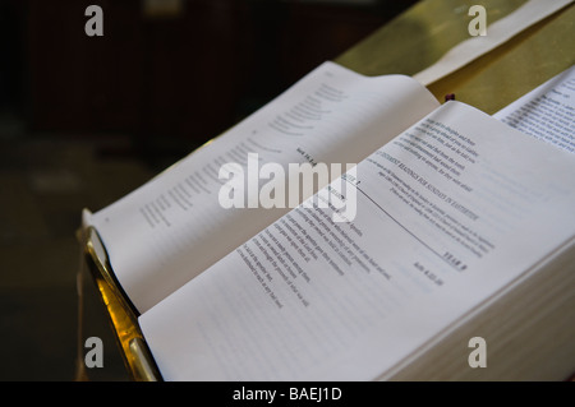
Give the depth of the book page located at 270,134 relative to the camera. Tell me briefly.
Depth: 684 millimeters.

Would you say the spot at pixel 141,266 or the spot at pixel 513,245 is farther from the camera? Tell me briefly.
the spot at pixel 141,266

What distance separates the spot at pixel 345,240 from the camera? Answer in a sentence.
The camera is 510 millimeters from the spot at pixel 345,240.

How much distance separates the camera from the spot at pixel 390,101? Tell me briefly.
Looks like 621 millimeters.

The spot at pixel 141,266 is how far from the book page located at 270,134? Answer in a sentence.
My estimate is 149 millimeters.

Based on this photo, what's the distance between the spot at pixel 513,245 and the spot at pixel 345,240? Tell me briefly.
93 millimeters

